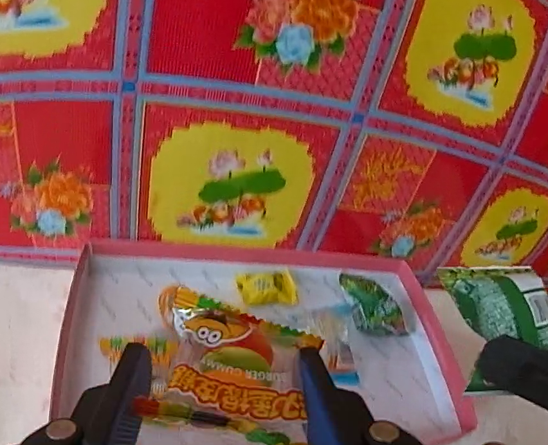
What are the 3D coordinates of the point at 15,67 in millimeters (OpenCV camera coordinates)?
(-145, -95, 180)

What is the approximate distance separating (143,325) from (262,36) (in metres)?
0.21

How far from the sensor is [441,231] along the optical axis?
344 millimetres

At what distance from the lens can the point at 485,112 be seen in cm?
26.6

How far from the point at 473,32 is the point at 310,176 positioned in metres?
0.16

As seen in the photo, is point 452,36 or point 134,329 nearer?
point 452,36

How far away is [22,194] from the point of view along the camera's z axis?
0.23 meters

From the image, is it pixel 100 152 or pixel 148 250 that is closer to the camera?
pixel 100 152

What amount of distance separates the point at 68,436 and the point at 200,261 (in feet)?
0.80

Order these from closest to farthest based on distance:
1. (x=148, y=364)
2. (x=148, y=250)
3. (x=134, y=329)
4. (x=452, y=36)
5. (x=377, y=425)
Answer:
1. (x=377, y=425)
2. (x=148, y=364)
3. (x=452, y=36)
4. (x=134, y=329)
5. (x=148, y=250)

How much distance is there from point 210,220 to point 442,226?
210mm

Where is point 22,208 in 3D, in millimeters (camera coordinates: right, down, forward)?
(-180, -13, 243)

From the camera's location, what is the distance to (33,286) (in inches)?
10.23

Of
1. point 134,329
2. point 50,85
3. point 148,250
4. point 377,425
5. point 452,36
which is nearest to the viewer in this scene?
point 377,425

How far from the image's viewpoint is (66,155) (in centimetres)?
22.7

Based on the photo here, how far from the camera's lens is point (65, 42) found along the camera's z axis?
181 millimetres

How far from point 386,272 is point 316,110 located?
17.8cm

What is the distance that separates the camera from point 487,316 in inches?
5.51

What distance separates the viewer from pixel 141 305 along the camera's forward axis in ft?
0.90

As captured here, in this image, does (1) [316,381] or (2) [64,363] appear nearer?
(1) [316,381]

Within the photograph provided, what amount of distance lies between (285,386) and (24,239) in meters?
0.25

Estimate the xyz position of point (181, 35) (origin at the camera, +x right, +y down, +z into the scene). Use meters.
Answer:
(-0.048, -0.105, 0.198)

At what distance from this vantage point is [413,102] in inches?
9.97
